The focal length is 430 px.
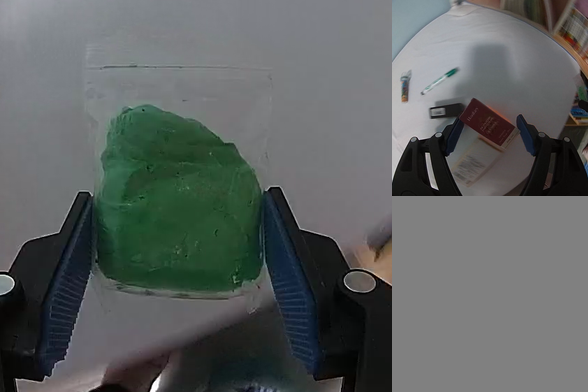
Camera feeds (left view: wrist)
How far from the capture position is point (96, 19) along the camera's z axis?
203 mm

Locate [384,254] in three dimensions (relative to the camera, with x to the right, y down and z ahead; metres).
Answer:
(0.400, 0.142, 0.855)

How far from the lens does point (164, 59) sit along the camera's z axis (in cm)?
19.6

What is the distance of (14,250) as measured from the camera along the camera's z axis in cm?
18.8

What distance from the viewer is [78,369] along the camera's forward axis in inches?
7.07

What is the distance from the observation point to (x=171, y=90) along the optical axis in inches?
4.89

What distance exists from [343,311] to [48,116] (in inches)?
6.56

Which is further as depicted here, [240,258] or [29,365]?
[240,258]

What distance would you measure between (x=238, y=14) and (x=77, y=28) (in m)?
0.084

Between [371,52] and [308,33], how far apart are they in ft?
0.108

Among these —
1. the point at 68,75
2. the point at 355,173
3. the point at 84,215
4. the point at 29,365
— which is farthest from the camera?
the point at 68,75

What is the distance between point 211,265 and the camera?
0.377ft

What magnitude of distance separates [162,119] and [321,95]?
0.097 meters

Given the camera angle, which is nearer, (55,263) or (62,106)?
(55,263)

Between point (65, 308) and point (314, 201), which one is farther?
point (314, 201)

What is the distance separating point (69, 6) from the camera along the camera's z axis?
20.6cm

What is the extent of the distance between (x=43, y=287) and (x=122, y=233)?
0.120 feet

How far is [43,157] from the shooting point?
19.4 cm

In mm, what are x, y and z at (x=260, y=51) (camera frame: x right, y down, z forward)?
(31, -67, 191)

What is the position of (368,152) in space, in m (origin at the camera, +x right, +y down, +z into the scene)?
(0.077, -0.017, 0.179)

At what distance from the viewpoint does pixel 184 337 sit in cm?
18.0

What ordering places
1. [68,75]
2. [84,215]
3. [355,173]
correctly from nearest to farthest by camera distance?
[84,215]
[355,173]
[68,75]
